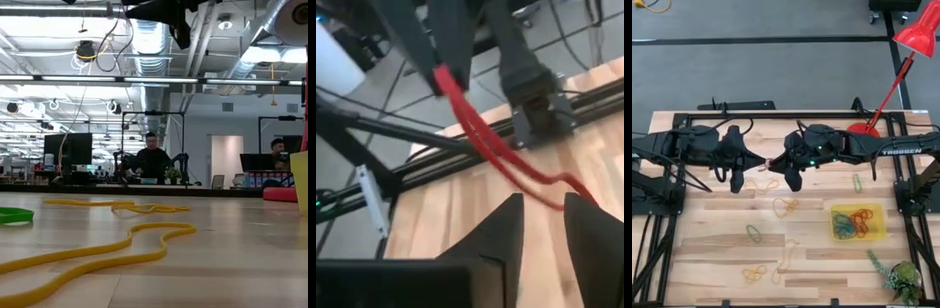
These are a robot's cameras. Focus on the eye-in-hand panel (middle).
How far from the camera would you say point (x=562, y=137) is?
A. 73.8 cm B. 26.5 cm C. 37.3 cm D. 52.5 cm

D

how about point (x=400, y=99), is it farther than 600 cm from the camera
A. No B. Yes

A

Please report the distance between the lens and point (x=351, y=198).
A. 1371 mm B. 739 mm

B

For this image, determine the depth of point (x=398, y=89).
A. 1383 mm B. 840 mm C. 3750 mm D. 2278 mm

C

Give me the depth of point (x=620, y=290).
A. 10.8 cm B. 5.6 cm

B

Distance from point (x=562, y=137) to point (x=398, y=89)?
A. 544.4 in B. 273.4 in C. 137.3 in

C

